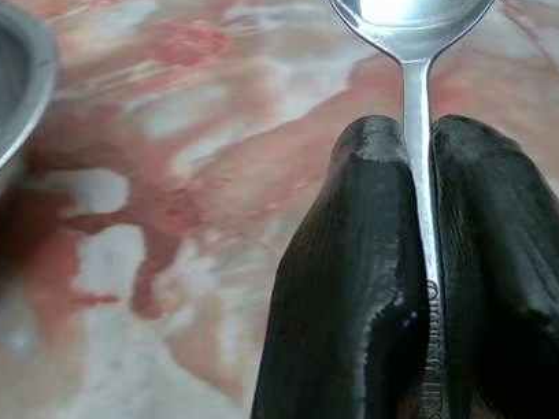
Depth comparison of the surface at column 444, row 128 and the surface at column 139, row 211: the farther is the surface at column 139, row 211.
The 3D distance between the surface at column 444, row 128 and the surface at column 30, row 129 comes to 11.2 centimeters.
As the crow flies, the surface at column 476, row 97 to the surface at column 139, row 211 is 13.5 centimeters.
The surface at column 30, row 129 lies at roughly 15.1 centimeters from the camera.
